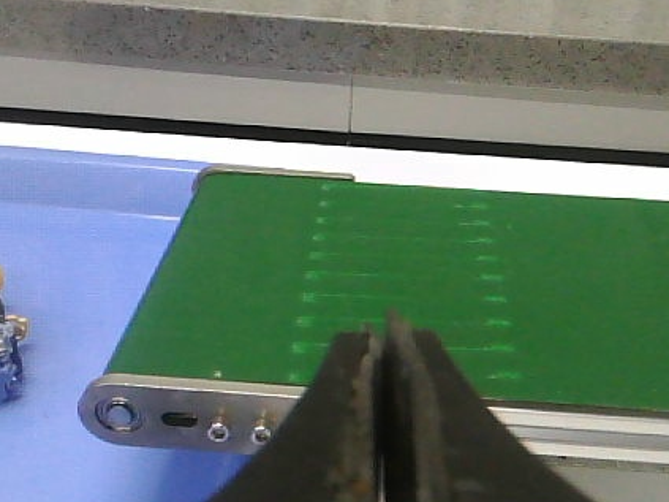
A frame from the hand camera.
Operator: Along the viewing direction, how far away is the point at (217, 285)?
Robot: 31.6 centimetres
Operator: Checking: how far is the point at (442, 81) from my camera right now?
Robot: 55.0 centimetres
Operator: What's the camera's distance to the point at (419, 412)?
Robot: 9.4 centimetres
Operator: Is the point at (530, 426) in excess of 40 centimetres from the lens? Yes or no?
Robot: No
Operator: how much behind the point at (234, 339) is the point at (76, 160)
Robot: 19.2 centimetres
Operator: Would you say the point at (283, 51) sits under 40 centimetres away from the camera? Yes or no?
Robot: No
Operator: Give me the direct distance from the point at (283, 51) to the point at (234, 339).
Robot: 31.3 centimetres
